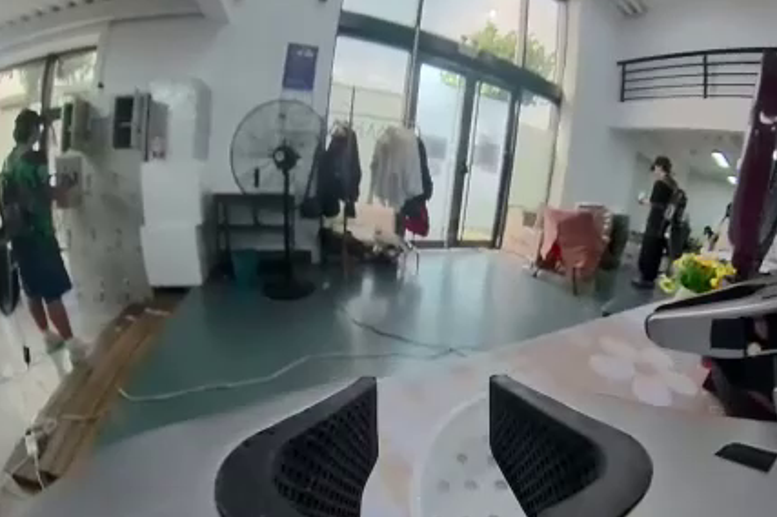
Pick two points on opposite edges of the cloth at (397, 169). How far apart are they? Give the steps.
Real size ≈ 83.0 cm
Opposite edges: (397, 126), (397, 208)
Size in the image = 208 − 126 = 82 px
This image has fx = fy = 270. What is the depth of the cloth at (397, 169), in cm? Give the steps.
Depth = focal length × real size / size in the image = 270 × 83.0 / 82 = 273.3 cm
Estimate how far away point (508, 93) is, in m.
3.573
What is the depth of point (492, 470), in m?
0.204
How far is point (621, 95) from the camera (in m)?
4.057
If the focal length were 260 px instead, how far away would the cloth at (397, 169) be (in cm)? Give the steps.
Depth = focal length × real size / size in the image = 260 × 83.0 / 82 = 263.2 cm
